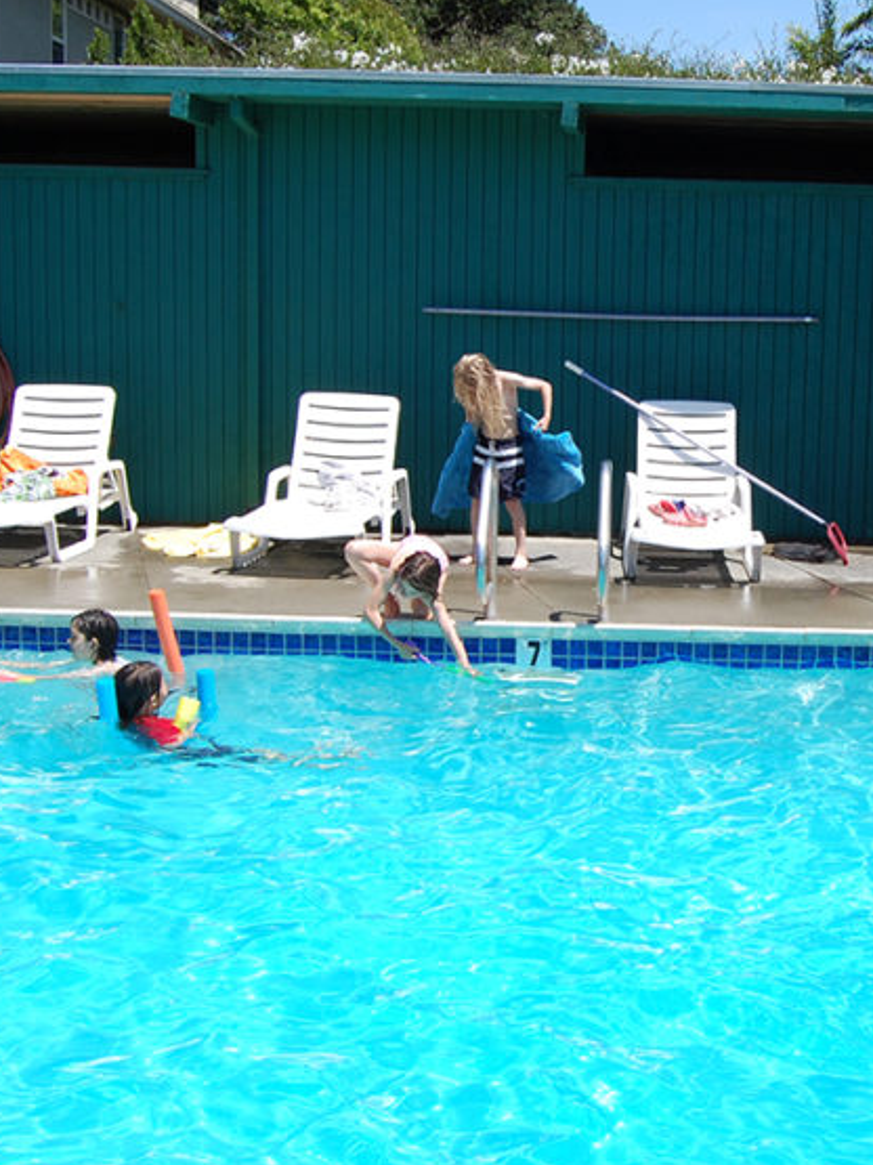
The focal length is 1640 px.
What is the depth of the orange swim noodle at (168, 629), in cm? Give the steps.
Opposite edges: (155, 588), (179, 680)
True size ≈ 36.6 cm
Size in pixels = √((179 - 155)² + (680 - 588)²) = 95 px
Distance = focal length × true size / size in pixels = 1640 × 36.6 / 95 = 631.8 cm
